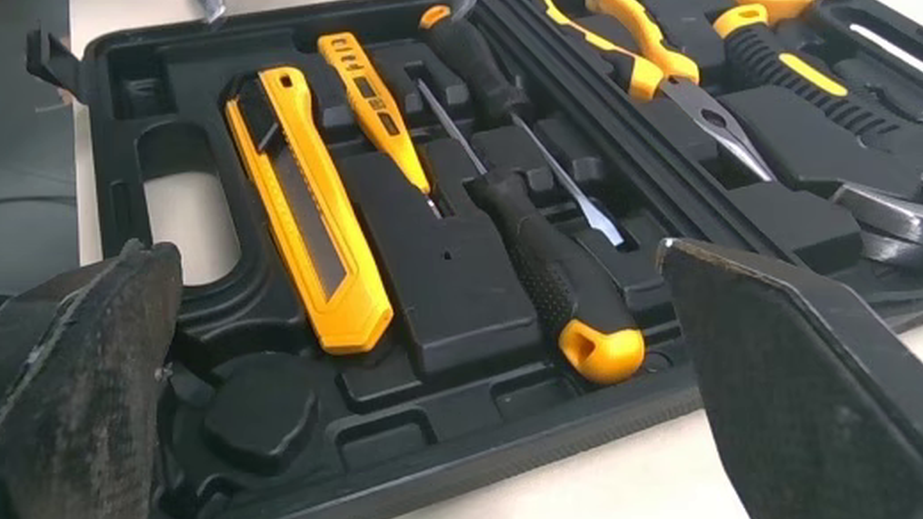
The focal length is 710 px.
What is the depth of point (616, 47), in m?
0.313
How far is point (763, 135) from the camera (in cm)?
26.7
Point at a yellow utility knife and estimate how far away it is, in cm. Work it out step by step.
Pixel: (290, 166)
Opposite edges: (271, 227), (348, 198)
Apparent size = √((348 - 271)² + (227 - 198)²) = 82 px
Physical size ≈ 2.7 cm
Depth = focal length × physical size / apparent size = 710 × 2.7 / 82 = 23.4 cm
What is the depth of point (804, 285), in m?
0.071
